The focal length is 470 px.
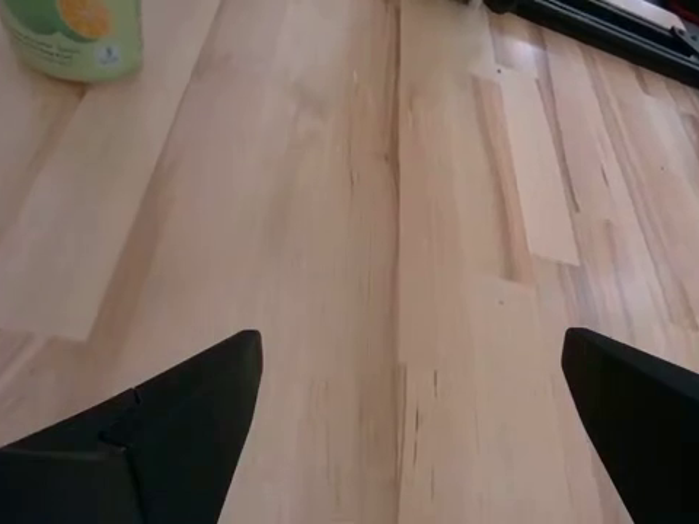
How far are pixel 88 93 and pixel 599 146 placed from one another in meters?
0.39

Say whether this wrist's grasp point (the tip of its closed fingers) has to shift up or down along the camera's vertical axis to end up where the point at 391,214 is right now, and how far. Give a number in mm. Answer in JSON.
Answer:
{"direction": "up", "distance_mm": 48}

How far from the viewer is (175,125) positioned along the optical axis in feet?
0.89

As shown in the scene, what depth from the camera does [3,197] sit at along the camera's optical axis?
8.68 inches

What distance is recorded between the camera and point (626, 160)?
0.40 metres

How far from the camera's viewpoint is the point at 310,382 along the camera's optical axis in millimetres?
218

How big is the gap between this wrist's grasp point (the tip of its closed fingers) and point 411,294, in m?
0.15

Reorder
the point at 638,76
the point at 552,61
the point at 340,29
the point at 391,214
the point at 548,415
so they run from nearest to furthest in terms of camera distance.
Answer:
the point at 548,415
the point at 391,214
the point at 340,29
the point at 552,61
the point at 638,76

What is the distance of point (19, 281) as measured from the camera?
0.669ft

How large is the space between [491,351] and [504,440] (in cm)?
4.7

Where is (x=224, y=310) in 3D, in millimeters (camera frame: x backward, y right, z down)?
(-224, -58, 23)

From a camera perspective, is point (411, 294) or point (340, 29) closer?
point (411, 294)

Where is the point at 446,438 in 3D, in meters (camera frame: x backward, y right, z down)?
(-0.223, 0.047, 0.085)

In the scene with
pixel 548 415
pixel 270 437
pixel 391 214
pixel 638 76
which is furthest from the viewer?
pixel 638 76

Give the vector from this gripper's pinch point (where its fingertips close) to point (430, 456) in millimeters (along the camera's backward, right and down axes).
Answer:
(-108, 21, 71)

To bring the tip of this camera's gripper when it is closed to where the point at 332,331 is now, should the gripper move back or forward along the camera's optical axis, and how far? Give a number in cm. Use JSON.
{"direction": "forward", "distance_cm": 12.6}

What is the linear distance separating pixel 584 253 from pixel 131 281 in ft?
0.93

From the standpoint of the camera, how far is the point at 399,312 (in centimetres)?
25.2

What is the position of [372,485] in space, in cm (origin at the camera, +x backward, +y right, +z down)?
(-20.2, 1.0, 9.7)

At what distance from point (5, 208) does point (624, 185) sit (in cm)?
41.9

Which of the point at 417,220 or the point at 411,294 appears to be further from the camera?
the point at 417,220

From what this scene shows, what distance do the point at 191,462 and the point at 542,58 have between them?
48.7 cm

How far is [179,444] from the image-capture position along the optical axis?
72 millimetres

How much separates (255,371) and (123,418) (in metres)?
0.04

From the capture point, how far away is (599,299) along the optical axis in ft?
1.00

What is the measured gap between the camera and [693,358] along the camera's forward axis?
30.3 cm
